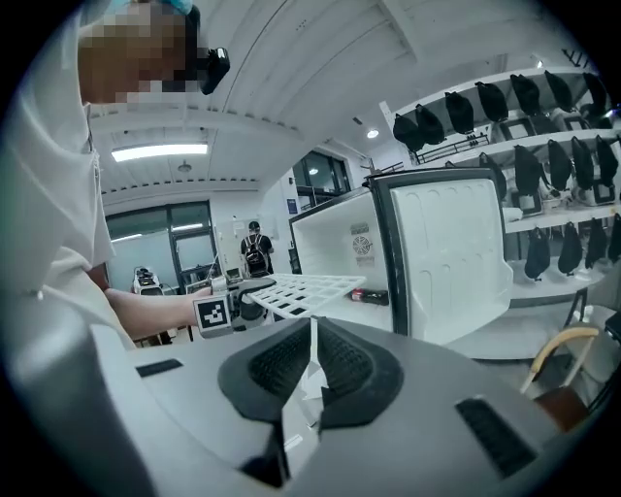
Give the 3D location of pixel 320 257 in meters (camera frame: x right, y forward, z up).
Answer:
(0.033, 0.673, -0.050)

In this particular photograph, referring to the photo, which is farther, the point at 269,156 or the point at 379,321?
the point at 269,156

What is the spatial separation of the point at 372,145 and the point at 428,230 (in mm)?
6489

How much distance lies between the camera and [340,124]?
159.2 cm

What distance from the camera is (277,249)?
337.3cm

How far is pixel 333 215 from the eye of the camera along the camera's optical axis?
20.63 inches

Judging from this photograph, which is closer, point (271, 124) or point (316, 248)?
point (316, 248)

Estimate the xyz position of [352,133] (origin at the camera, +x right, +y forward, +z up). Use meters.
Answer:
(1.337, 4.216, 3.882)

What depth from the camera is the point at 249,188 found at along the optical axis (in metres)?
3.22

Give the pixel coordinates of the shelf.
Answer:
(306, 287)

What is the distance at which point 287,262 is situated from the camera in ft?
11.53

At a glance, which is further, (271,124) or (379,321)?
(271,124)

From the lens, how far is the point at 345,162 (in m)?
5.62

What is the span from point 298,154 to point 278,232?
1.82m

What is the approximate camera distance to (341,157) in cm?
553.2

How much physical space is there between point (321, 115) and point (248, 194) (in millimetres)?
2396

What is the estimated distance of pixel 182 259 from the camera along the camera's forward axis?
2.48m

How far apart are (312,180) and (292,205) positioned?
1565mm
